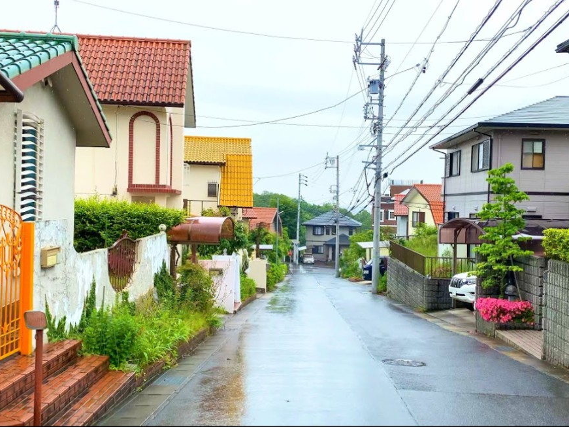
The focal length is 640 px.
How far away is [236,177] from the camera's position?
40.6m

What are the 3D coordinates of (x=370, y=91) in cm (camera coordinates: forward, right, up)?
(3576, 483, 681)

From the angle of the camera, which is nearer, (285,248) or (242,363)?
(242,363)

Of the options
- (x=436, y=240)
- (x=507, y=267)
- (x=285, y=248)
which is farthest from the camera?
(x=285, y=248)

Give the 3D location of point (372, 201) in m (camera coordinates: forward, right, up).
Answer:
(39.11, 5.36, 0.76)

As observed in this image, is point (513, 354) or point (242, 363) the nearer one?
point (242, 363)

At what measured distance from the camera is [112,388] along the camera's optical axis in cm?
790

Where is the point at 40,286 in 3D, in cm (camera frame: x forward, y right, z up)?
(810, -312, -94)

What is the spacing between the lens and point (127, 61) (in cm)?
2267

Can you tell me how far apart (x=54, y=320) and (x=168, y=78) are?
14946 millimetres

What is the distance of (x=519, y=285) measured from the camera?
16794 millimetres

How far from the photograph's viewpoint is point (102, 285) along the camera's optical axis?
10979 mm

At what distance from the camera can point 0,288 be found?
24.4 ft

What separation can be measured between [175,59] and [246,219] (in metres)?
27.7

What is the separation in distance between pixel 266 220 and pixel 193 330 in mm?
60341

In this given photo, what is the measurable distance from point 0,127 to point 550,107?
960 inches

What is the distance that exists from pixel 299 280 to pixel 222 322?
117ft

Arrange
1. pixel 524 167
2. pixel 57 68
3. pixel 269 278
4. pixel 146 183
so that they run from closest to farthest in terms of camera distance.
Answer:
pixel 57 68, pixel 146 183, pixel 524 167, pixel 269 278

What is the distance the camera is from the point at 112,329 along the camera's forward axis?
355 inches

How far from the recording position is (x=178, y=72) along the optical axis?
22.3 metres

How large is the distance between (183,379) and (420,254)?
18.6m

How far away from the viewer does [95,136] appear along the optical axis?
13.2 metres

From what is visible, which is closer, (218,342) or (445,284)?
(218,342)
